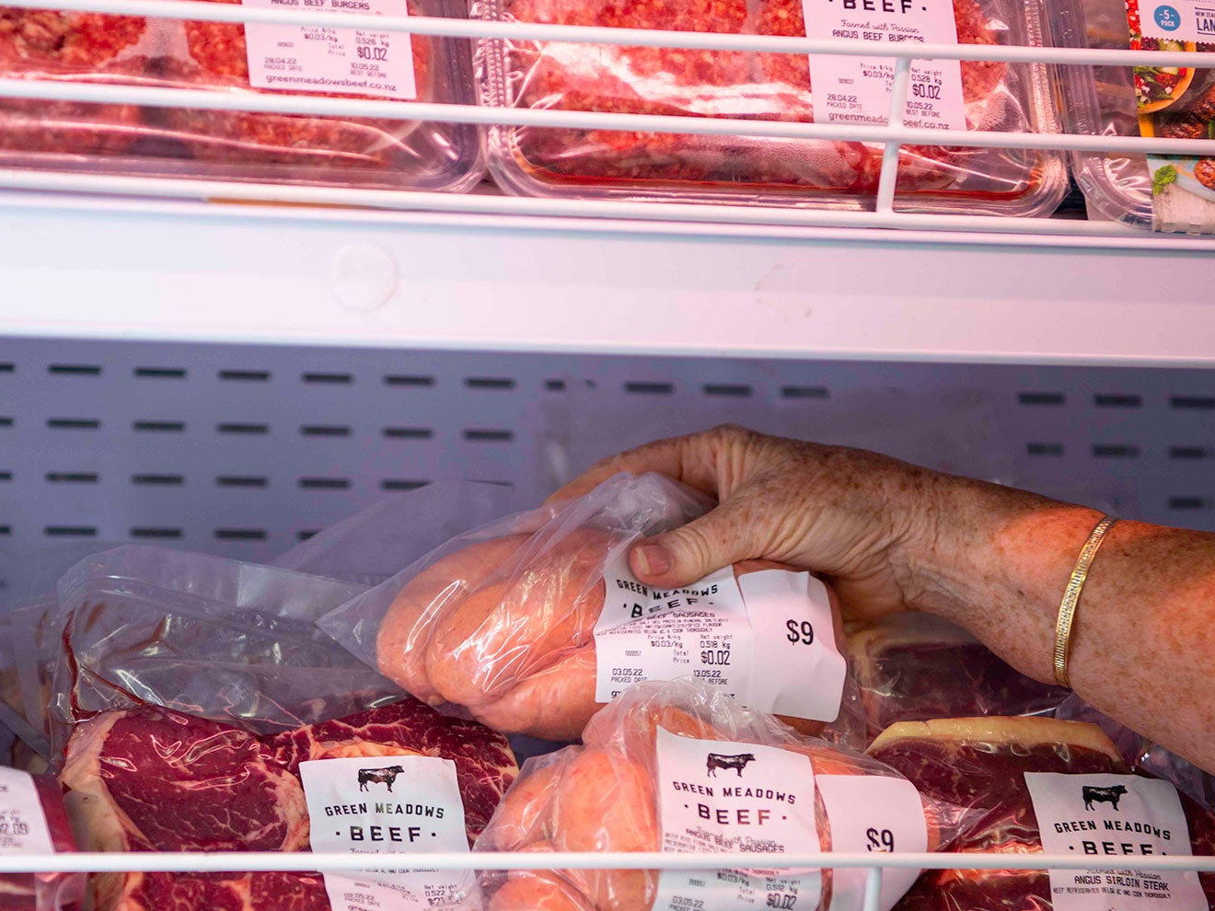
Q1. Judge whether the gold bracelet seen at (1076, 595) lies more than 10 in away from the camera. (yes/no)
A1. Yes

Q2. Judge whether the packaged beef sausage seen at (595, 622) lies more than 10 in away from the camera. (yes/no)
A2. Yes

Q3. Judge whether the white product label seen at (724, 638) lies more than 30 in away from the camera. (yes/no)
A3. No

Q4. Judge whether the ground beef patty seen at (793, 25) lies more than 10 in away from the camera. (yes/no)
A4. Yes

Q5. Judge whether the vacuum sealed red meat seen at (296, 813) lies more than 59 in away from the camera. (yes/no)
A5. No

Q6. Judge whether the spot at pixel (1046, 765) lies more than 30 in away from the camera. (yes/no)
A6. No

